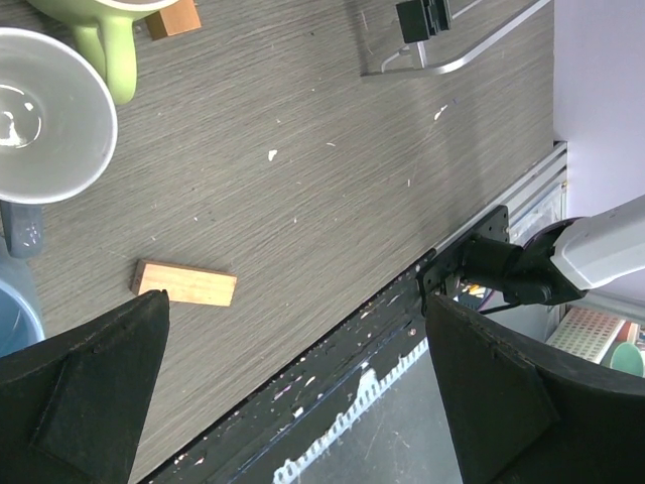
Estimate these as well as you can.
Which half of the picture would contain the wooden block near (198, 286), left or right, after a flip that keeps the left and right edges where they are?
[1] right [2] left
2
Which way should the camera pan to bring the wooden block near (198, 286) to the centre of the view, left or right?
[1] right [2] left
2
